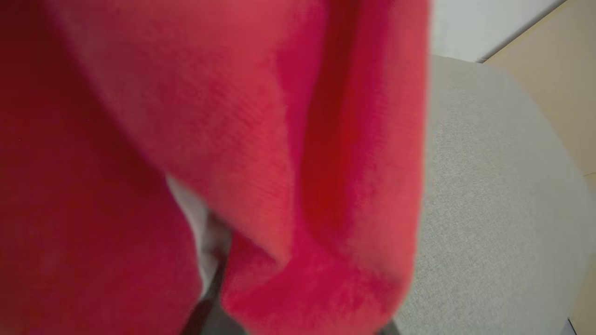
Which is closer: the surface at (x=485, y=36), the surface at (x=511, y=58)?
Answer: surface at (x=485, y=36)
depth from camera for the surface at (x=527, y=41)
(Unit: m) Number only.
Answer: 0.62
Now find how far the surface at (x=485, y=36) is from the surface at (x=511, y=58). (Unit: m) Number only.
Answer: 0.21
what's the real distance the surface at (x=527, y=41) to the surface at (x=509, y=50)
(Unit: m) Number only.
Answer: 0.05
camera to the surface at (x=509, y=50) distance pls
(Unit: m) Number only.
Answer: 0.64
